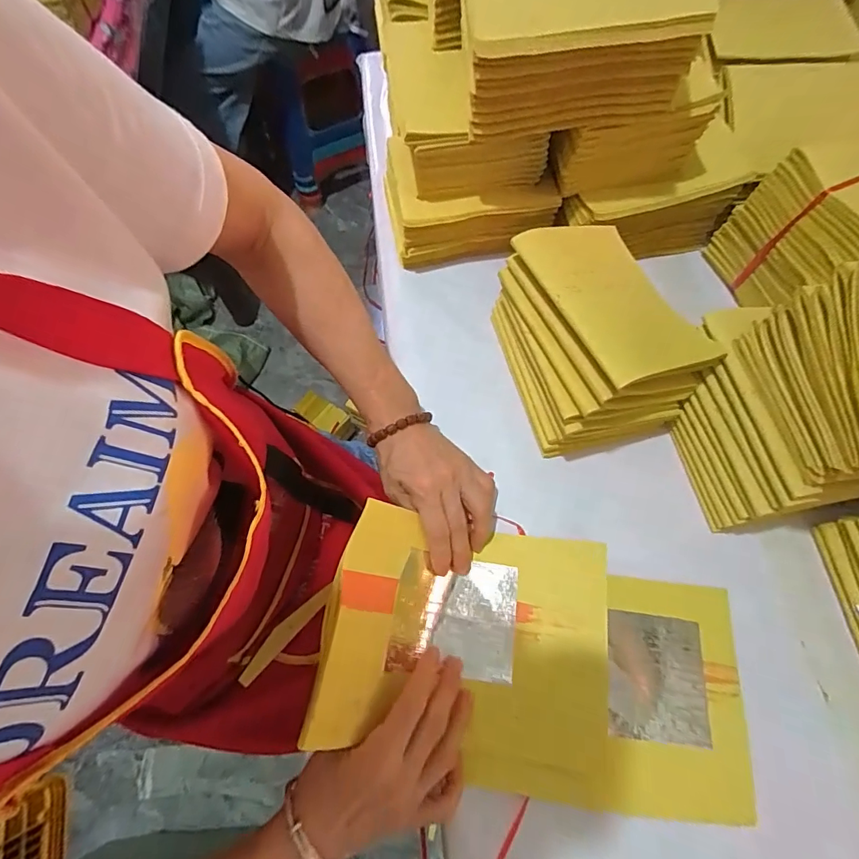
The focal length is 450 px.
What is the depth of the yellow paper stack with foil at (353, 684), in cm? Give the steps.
Edge pixels: (322, 628), (606, 682)
Physical size ≈ 20.6 cm
Size in pixels = √((606 − 322)² + (682 − 628)²) = 289 px
Distance = focal length × physical size ÷ size in pixels = 450 × 20.6 ÷ 289 = 32.1 cm
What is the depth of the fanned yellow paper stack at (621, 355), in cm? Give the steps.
Edge pixels: (500, 346), (723, 348)
Physical size ≈ 19.5 cm
Size in pixels = √((723 − 500)² + (348 − 346)²) = 223 px
Distance = focal length × physical size ÷ size in pixels = 450 × 19.5 ÷ 223 = 39.3 cm
